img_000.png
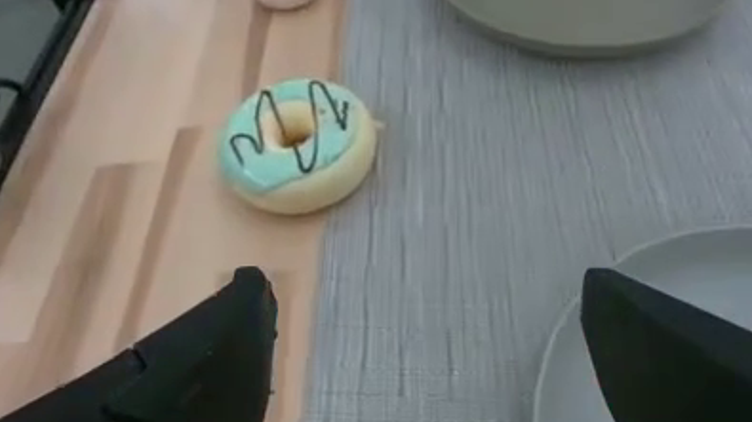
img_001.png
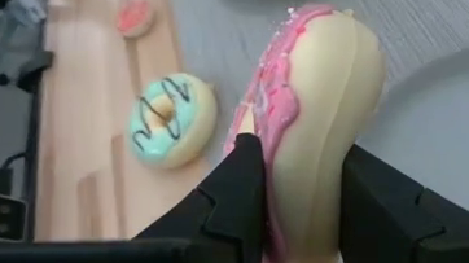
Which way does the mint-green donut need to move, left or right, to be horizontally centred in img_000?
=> right
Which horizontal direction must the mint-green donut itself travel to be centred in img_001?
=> right
